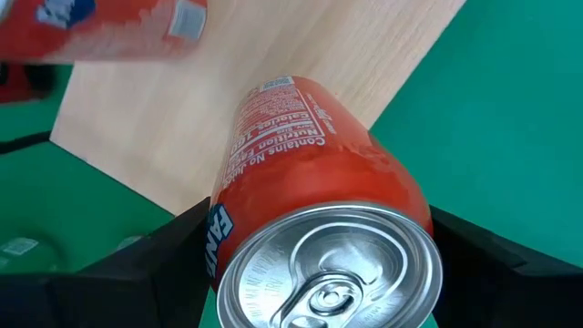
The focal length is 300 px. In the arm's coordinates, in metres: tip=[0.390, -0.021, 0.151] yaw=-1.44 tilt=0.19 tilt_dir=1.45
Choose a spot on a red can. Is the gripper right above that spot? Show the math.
Red can: pixel (313, 173)
Spot straight below the gripper: (317, 212)
Offset right in the picture ≈ 0.002 m
Offset up in the picture ≈ 0.028 m
Picture right, in the arm's axes = (cos(yaw), sin(yaw)) = (cos(-1.44), sin(-1.44)) = (0.130, -0.991)
Picture up, in the arm's axes = (-sin(yaw), cos(yaw)) = (0.991, 0.130)
Move = offset right * picture right + offset up * picture up = 0.002 * (0.130, -0.991) + 0.028 * (0.991, 0.130) = (0.028, 0.002) m
Goal = tip + move = (0.390, -0.021) + (0.028, 0.002) = (0.418, -0.019) m
Length of the move = sqrt(0.028^2 + 0.002^2) = 0.028 m
Lined up (within 0.02 m)? 0.028 >= 0.02, so no
